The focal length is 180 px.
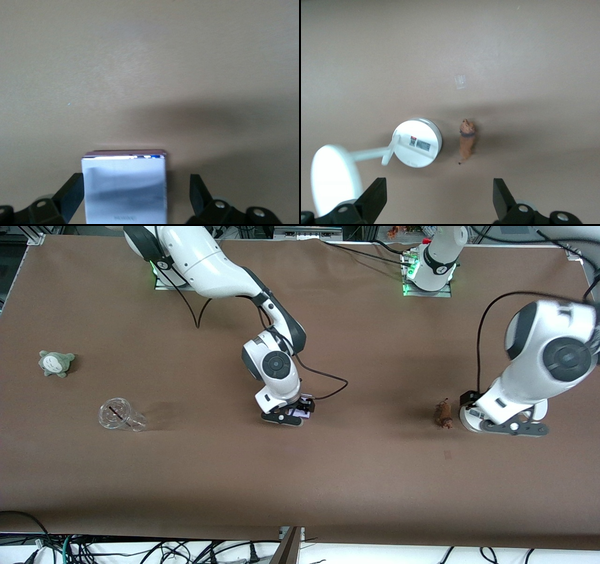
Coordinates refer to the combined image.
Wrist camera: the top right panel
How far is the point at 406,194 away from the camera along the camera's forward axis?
498 millimetres

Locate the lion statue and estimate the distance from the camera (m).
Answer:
(466, 141), 0.383 m

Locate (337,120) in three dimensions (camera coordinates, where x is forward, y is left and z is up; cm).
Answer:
(49.3, 31.4, -1.8)

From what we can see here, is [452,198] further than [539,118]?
Yes

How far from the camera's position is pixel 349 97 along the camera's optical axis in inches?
18.65

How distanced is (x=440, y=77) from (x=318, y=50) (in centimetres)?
33.1

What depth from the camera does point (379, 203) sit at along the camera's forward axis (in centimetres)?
13.5

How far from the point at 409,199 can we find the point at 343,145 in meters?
0.240

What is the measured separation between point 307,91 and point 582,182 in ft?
2.409

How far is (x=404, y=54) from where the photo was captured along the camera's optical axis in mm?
428

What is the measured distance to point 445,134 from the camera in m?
0.447

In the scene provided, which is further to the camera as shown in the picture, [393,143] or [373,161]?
[373,161]

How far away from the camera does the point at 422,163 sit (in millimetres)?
435

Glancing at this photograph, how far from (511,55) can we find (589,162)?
296mm

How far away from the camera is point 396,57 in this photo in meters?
0.432

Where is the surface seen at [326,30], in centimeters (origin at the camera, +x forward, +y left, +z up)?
(45.1, 31.4, 21.0)

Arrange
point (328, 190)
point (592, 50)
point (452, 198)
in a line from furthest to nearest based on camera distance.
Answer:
point (452, 198), point (592, 50), point (328, 190)

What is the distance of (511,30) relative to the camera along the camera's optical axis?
1.247ft
